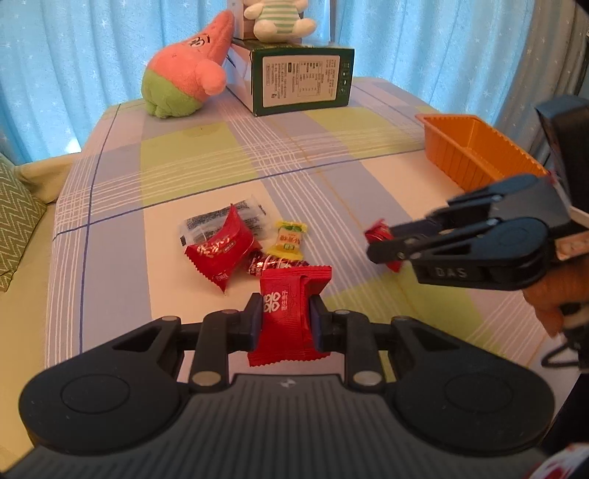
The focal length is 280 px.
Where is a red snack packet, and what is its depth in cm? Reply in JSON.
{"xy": [217, 257], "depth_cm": 21.3}
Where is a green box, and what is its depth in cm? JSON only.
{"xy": [271, 77], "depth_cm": 41.1}
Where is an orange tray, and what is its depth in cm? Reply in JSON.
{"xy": [493, 162], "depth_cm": 41.2}
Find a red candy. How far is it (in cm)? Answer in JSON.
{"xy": [379, 231], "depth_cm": 22.1}
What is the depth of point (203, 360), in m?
0.067
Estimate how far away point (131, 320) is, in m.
0.202
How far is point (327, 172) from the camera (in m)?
0.352
